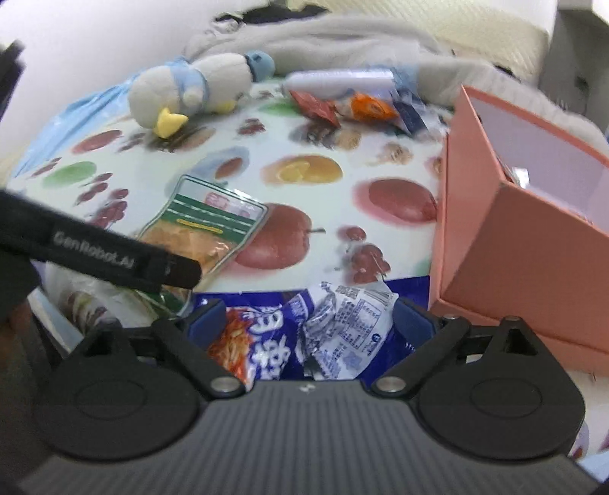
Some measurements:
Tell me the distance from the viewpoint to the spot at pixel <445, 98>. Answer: 584 millimeters
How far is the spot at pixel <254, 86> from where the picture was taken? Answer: 590 millimeters
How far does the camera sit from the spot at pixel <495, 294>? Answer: 139 millimeters
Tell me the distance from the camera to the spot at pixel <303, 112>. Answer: 462 millimeters
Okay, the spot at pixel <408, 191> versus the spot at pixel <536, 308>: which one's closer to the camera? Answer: the spot at pixel <536, 308>
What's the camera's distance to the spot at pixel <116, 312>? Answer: 166 millimeters
